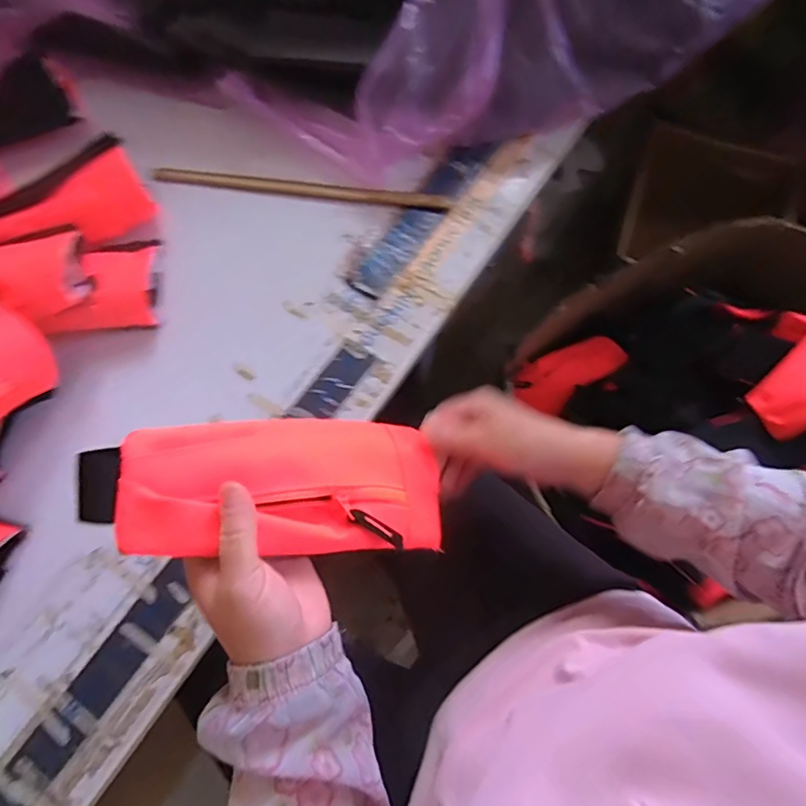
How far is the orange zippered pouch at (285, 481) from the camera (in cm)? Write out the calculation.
Edges: (77, 488), (440, 488)
Physical size ≈ 24.7 cm
Size in pixels = 440 − 77 = 363 px
Focal length ≈ 510 px
Distance from the camera = focal length × physical size ÷ size in pixels = 510 × 24.7 ÷ 363 = 34.7 cm
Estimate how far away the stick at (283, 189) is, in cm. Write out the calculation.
Edges: (152, 175), (452, 204)
Physical size ≈ 33.6 cm
Size in pixels = √((452 − 152)² + (204 − 175)²) = 301 px
Distance from the camera = focal length × physical size ÷ size in pixels = 510 × 33.6 ÷ 301 = 56.9 cm
